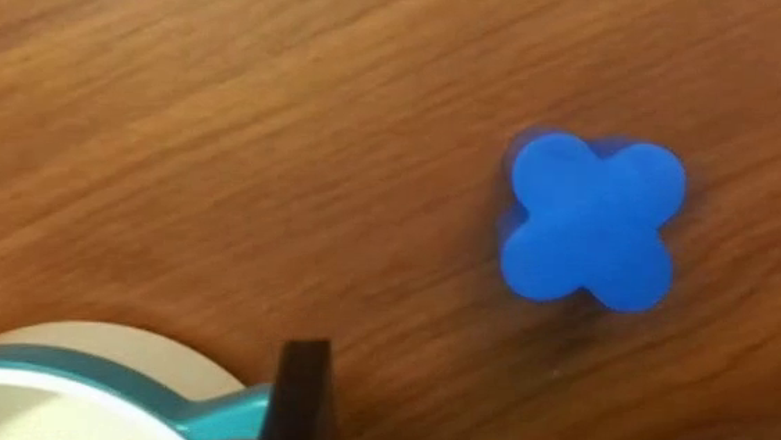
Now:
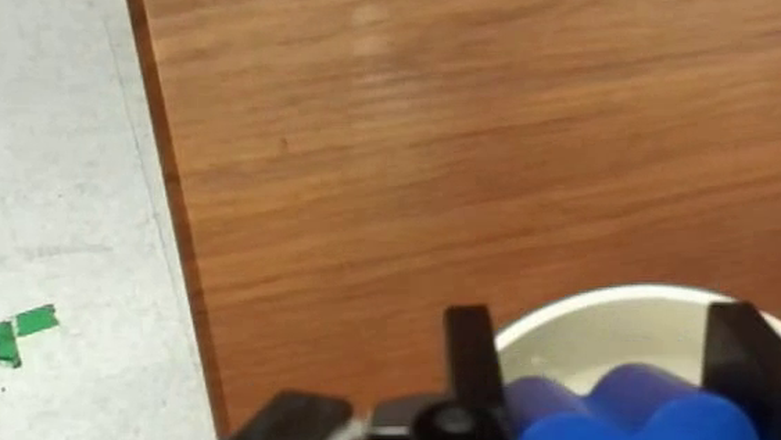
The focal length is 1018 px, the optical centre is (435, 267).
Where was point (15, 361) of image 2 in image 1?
out of view
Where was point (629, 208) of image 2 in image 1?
[52, 205]
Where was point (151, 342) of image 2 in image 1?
hidden
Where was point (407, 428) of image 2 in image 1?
on the gripper
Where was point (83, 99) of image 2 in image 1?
out of view
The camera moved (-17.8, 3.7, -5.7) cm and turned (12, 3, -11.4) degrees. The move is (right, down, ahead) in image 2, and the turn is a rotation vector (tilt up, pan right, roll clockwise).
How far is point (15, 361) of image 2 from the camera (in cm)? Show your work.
In image 1: out of view, so can't triangulate
Estimated depth ≈ 106.7 cm
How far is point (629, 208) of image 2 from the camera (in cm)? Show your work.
In image 1: (52, 205)
Lens distortion: small
With the camera's turn undone = (52, 205) rotated by (-12, -3, 11.4) degrees = (-11, 337)
Shift in x = -11 - 629 = -640 px
Pixels from centre = -11 - 435 = -446 px
Depth = (focal length · move right - pixels from centre · move ahead) / shift = (1018 · (-17.8) - (-446) · (-5.7)) / (-640) = (-18120.4 - 2542.2) / (-640) = -20662.6 / (-640) = 32.3 cm
